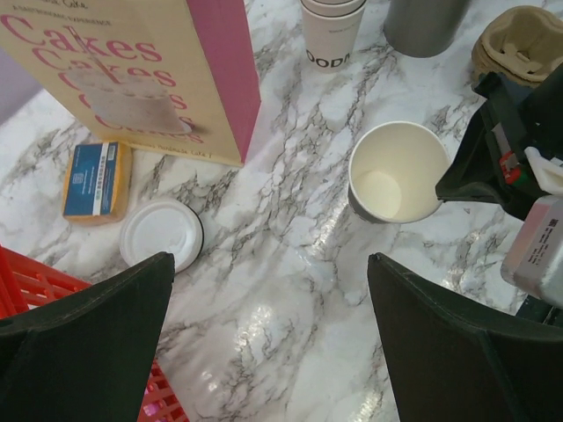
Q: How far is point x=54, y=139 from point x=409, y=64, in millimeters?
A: 533 mm
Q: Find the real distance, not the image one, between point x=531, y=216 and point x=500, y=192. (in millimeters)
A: 40 mm
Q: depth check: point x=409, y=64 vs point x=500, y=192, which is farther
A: point x=409, y=64
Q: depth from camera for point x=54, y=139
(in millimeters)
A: 499 mm
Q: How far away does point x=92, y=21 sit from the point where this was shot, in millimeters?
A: 256 mm
